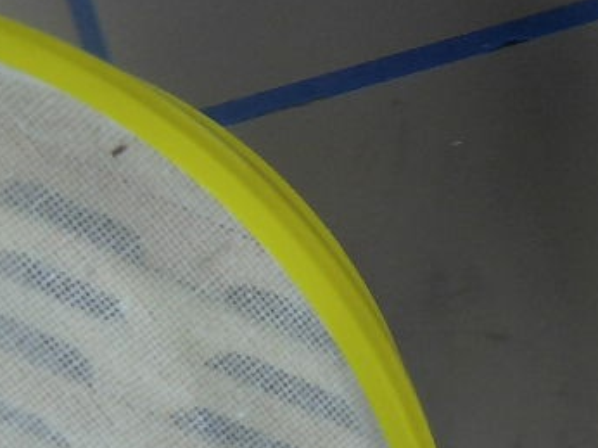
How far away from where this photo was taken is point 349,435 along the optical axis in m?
0.16

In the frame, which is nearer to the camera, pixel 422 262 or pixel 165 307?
pixel 165 307

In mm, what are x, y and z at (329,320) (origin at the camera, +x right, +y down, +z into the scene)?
(5, 16, 134)

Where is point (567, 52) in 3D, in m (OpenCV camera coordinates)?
(0.116, -0.074, 0.343)

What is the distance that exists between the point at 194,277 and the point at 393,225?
19.0 centimetres

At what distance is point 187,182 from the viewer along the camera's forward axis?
0.532 ft

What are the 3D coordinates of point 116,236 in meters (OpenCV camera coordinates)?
(-0.037, 0.003, 0.167)

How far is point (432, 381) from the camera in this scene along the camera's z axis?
341mm

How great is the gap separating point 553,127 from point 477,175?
0.128 feet

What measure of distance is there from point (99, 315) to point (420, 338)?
199mm

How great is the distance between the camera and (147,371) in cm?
17.0

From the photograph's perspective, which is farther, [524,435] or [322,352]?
[524,435]

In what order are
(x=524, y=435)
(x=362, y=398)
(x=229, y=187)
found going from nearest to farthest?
(x=229, y=187) < (x=362, y=398) < (x=524, y=435)

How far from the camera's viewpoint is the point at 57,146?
165mm

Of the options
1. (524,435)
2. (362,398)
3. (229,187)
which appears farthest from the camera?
(524,435)

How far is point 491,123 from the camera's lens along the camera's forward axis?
34.4cm

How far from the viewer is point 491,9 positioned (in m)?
0.35

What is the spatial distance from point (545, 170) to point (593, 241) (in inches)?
1.48

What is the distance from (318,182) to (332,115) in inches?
1.17

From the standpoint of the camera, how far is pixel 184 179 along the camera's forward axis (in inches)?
6.38

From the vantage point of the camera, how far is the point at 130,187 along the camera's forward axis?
0.17 m

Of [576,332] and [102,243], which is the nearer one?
[102,243]
